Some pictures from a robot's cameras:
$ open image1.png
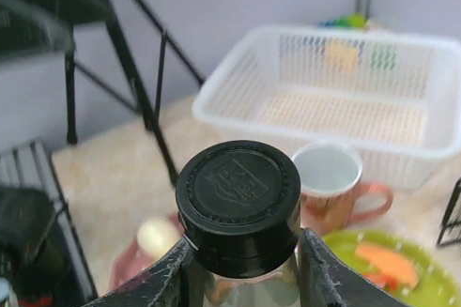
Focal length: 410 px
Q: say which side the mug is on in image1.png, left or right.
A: right
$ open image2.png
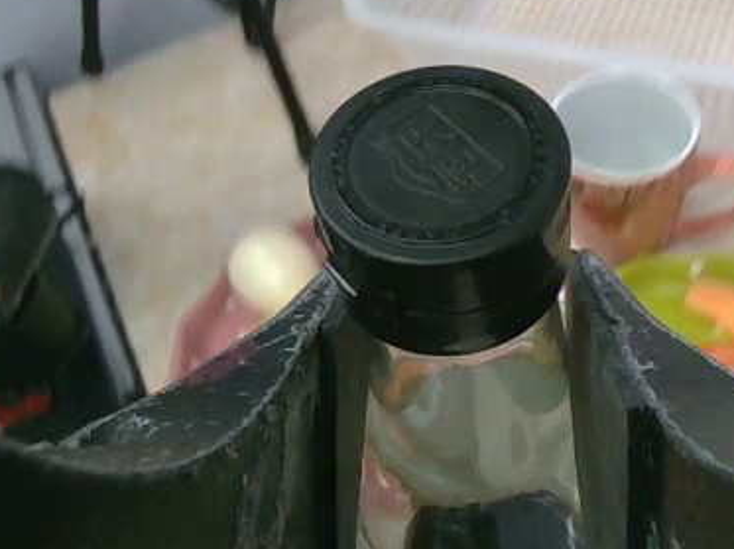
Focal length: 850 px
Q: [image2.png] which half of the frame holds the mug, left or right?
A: right
